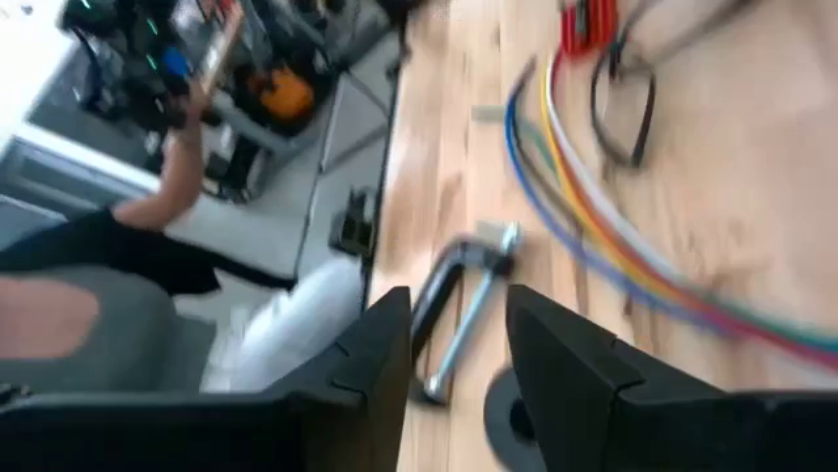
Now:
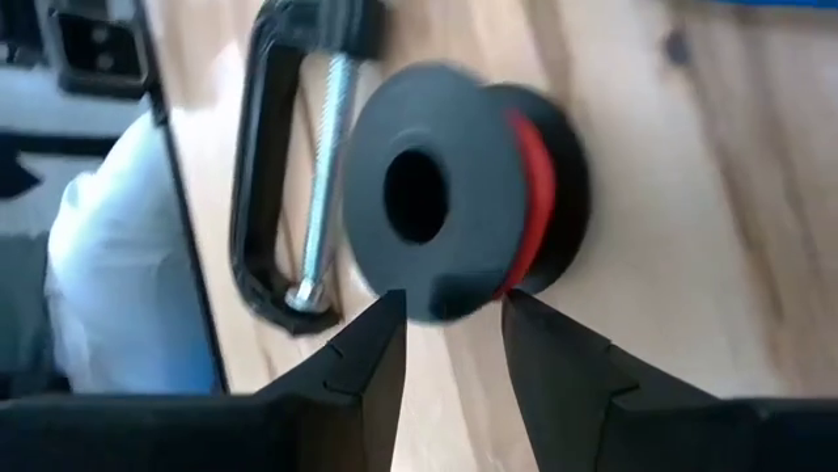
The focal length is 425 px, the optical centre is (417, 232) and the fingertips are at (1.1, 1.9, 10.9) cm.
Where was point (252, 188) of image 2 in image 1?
[419, 321]
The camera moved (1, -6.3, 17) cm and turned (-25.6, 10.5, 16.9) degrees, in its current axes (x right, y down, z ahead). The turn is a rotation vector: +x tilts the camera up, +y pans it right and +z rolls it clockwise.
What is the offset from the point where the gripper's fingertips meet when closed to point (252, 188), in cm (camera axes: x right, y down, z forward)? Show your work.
In image 1: (419, 321)
Lens distortion: small
Corrected for the turn = (419, 321) rotated by (25.6, -10.5, -16.9) degrees = (338, 137)
Shift in x = 338 - 252 = 86 px
Pixels from centre = 338 - 417 = -79 px
Depth = (focal length * move right - pixels from centre * move ahead) / shift = (425 * 1 - (-79) * 17) / 86 = (425 - (-1343)) / 86 = 1768 / 86 = 20.6 cm
Right of the camera = (x - centre x) * depth / focal length = (252 - 417) * 20.6 / 425 = -8.0 cm
Down from the camera = (y - centre y) * depth / focal length = (188 - 232) * 20.6 / 425 = -2.1 cm
From the fingertips = (right, down, depth) - fingertips = (-8.0, -2.1, 20.6) - (1.1, 1.9, 10.9) = (-9.1, -4.0, 9.7) cm
If I closed now, would that point be between the fingertips? no
